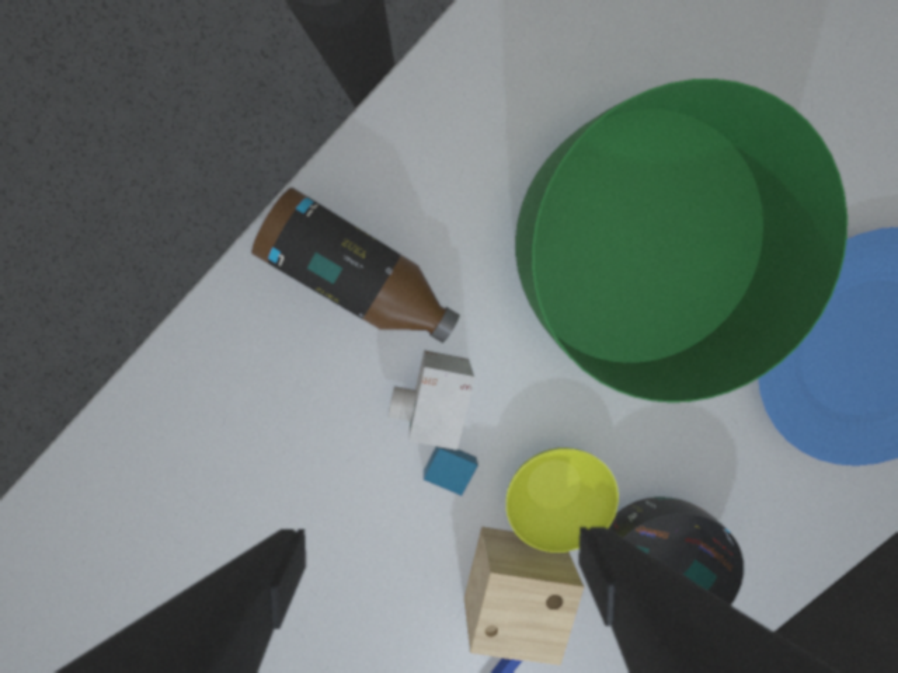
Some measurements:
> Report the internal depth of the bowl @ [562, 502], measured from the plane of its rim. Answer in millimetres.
34
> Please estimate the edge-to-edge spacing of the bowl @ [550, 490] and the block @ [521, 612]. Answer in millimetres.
5
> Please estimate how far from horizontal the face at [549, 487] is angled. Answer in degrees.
0
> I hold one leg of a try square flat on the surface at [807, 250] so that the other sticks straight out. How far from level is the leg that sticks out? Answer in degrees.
1
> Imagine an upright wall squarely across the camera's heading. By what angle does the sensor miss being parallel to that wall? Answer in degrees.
76
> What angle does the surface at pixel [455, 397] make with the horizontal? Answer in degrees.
0
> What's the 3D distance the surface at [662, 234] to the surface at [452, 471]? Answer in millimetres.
294
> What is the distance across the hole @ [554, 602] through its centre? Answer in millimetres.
17
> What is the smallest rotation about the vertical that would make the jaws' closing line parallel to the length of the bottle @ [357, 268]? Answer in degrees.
32
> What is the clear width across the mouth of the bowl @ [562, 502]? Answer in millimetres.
105
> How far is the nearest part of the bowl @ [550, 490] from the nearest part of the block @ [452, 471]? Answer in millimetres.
33
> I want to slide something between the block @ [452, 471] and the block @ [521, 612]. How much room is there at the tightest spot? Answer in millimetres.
50
